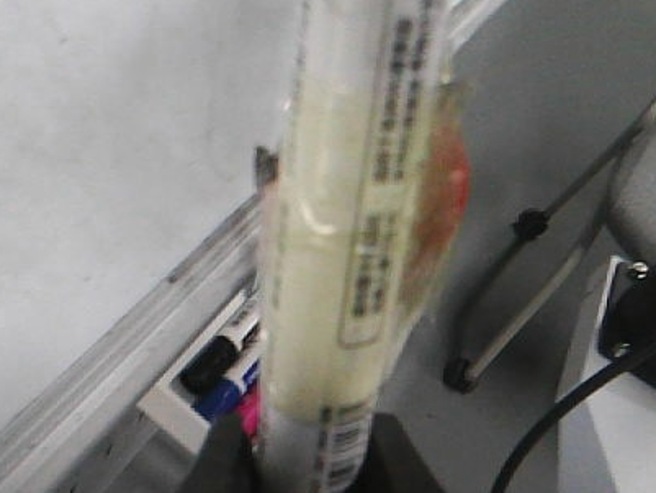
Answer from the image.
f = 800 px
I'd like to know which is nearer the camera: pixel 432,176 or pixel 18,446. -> pixel 432,176
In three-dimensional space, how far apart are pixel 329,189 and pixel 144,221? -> 5.5 inches
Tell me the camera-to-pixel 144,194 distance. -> 8.5 inches
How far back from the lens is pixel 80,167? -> 7.7 inches
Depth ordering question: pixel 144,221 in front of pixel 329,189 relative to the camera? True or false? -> false
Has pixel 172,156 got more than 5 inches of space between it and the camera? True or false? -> true
